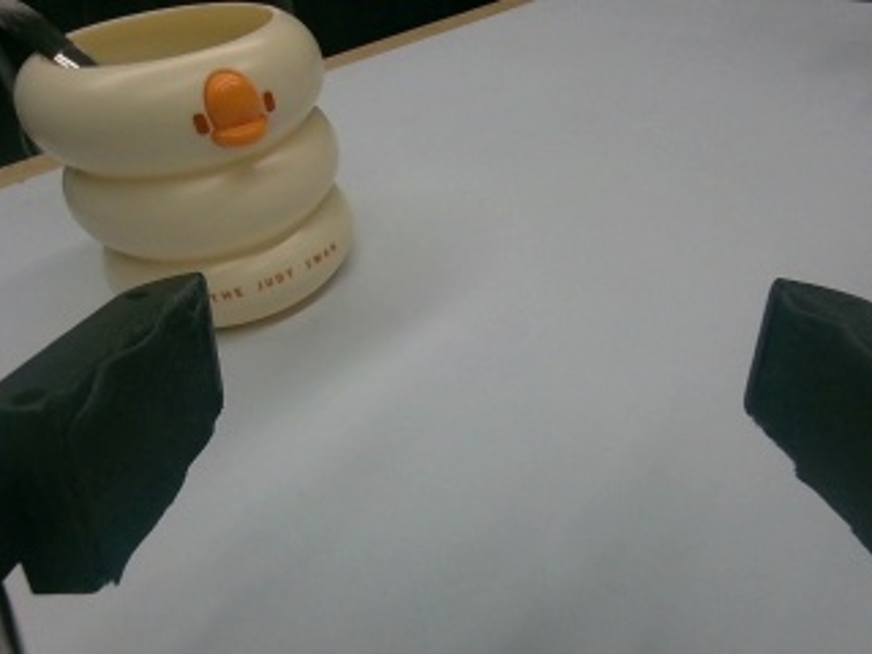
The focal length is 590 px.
The orange duck bill seen at 230,110 sits 179 mm from the camera.
Edge to edge, the orange duck bill seen at 230,110 spans 17 mm.
The vector from the holder seen at 192,156 to the orange duck bill seen at 230,110 has a length of 20 mm.
The camera is separated from the holder seen at 192,156 by 186 mm.
